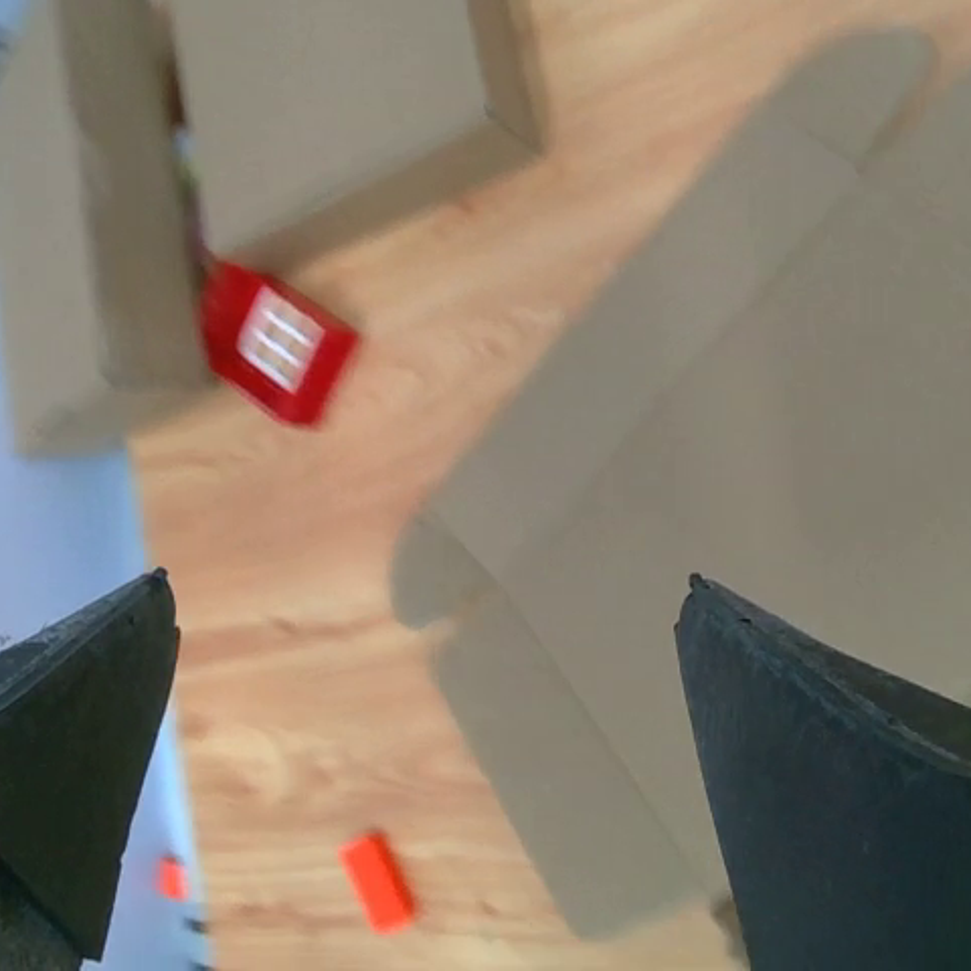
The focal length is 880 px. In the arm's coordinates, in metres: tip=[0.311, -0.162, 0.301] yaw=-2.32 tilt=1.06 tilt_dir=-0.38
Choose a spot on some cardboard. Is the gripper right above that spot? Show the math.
Cardboard: at (868, 413)
Spot straight below the gripper: (764, 568)
Offset right in the image ≈ 0.045 m
Offset up in the image ≈ 0.066 m
Image right, in the arm's axes = (cos(yaw), sin(yaw)) = (cos(-2.32), sin(-2.32)) = (-0.681, -0.732)
Image up, in the arm's axes = (-sin(yaw), cos(yaw)) = (0.732, -0.681)
Move = offset right × image right + offset up × image up = 0.045 × (-0.681, -0.732) + 0.066 × (0.732, -0.681) = (0.018, -0.078) m
Target = tip + move = (0.311, -0.162) + (0.018, -0.078) = (0.329, -0.240) m
Length of the move = √(0.018² + (-0.078)²) = 0.080 m
Lined up (within 0.02 m)? 0.080 ≥ 0.02, so no
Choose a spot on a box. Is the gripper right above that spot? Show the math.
Box: at (106, 369)
Spot straight below the gripper: (764, 568)
Offset right in the image ≈ -0.322 m
Offset up in the image ≈ 0.103 m
Image right, in the arm's axes = (cos(yaw), sin(yaw)) = (cos(-2.32), sin(-2.32)) = (-0.681, -0.732)
Image up, in the arm's axes = (-sin(yaw), cos(yaw)) = (0.732, -0.681)
Move = offset right × image right + offset up × image up = -0.322 × (-0.681, -0.732) + 0.103 × (0.732, -0.681) = (0.295, 0.166) m
Target = tip + move = (0.311, -0.162) + (0.295, 0.166) = (0.606, 0.004) m
Length of the move = √(0.295² + 0.166²) = 0.338 m
Lined up (within 0.02 m)? 0.338 ≥ 0.02, so no
